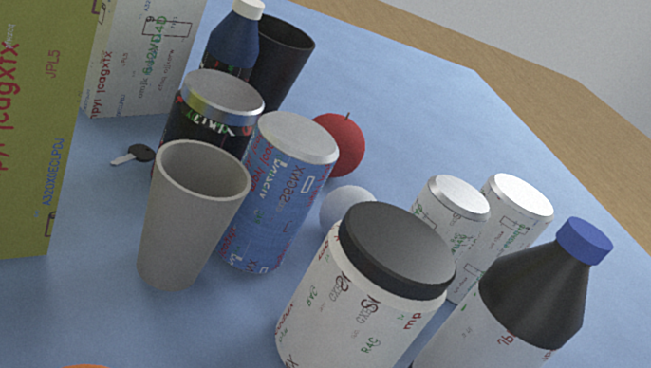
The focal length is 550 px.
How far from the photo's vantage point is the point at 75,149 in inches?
18.86

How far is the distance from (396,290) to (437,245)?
5.8cm

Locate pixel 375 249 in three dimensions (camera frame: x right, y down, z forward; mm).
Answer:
(30, 40, 333)

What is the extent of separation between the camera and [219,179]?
1.313ft

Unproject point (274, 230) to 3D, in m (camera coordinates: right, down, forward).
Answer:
(-0.039, 0.036, 0.422)

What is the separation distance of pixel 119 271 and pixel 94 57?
0.222 meters

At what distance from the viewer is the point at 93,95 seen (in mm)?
514

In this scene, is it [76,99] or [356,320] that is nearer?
[76,99]

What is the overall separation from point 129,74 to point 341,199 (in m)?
0.237

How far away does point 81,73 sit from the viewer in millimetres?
302

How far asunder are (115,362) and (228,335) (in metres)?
0.082

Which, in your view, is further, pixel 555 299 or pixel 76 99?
pixel 555 299

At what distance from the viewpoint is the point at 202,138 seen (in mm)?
437

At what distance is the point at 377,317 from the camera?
0.334m

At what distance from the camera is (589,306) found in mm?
651

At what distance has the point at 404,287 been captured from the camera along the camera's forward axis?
325mm

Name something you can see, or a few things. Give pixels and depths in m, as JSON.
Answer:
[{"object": "can", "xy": [277, 190], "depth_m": 0.400}, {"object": "cup", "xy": [187, 213], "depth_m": 0.348}, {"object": "bottle", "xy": [507, 326], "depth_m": 0.351}]
